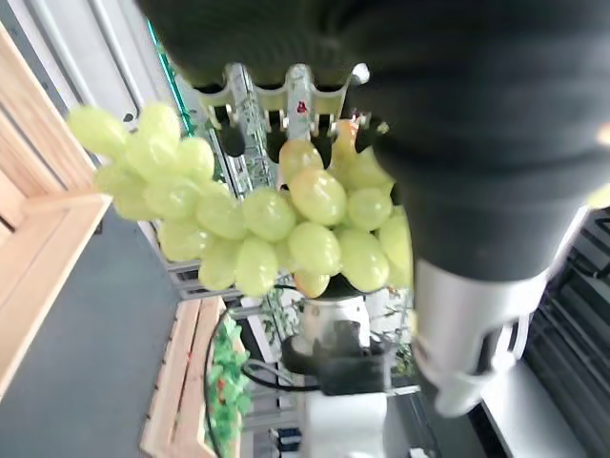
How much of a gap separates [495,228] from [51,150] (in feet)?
1.649

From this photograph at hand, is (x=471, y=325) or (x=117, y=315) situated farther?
(x=117, y=315)

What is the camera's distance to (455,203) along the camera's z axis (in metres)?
0.071

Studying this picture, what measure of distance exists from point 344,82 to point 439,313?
0.100m

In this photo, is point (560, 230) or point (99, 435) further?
point (99, 435)

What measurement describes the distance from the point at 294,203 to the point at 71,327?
1.878 ft

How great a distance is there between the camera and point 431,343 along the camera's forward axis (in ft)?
0.342

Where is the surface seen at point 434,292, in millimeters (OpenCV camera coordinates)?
(38, 14, 93)

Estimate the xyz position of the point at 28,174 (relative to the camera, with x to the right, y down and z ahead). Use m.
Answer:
(-0.374, -0.097, 0.398)

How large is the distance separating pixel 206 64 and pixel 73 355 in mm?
610

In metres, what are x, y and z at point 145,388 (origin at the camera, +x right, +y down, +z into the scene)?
(-0.387, 0.332, 0.710)

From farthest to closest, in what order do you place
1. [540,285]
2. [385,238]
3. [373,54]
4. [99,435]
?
[99,435] > [385,238] > [540,285] > [373,54]

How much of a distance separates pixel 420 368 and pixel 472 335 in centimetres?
2.9

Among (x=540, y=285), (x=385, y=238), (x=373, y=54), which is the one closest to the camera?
(x=373, y=54)

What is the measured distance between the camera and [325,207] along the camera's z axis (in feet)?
0.444

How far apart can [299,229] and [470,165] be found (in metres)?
0.082

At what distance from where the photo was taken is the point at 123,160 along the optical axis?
0.500 feet

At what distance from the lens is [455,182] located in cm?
6.7

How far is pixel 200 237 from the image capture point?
147mm

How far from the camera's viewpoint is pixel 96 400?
54.8 centimetres

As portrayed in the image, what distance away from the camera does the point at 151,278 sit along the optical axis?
0.803m

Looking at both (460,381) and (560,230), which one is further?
(460,381)

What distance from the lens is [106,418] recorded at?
56.6 centimetres
